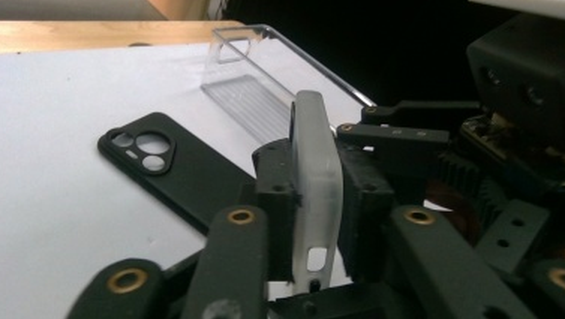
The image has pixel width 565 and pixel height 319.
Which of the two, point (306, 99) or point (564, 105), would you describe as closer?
point (564, 105)

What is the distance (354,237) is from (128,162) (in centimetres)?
23.1

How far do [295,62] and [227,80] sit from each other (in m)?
0.157

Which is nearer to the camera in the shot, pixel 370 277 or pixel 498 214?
pixel 370 277

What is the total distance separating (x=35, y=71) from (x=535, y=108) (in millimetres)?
384

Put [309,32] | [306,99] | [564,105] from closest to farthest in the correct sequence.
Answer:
[564,105] → [306,99] → [309,32]

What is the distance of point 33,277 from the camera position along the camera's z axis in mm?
187

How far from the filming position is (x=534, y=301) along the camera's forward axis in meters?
0.057

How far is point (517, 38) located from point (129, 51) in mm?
397

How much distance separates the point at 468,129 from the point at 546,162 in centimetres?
3.0

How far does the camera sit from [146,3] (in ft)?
7.086

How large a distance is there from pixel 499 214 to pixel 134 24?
0.524m

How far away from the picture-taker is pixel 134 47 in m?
0.402

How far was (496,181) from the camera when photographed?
0.119m

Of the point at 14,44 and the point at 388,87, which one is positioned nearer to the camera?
the point at 14,44

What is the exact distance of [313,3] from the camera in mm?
1181

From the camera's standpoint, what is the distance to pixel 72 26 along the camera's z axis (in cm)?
42.2

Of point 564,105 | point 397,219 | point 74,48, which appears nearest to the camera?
point 397,219

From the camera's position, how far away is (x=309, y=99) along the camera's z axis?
12.9 cm

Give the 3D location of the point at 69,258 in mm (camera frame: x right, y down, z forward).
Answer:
(-136, 63, 202)

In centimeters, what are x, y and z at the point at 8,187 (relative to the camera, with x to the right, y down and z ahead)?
(-19.0, 2.0, 21.9)

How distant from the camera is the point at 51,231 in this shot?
20.9 centimetres

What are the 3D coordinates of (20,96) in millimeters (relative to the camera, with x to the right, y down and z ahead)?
(-230, -55, 279)
